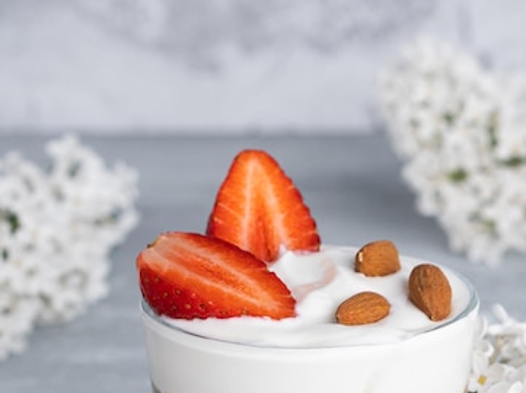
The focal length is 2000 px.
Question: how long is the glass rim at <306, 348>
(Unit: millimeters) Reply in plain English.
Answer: The true length of the glass rim at <306, 348>, not its pixel size, is 78 mm.

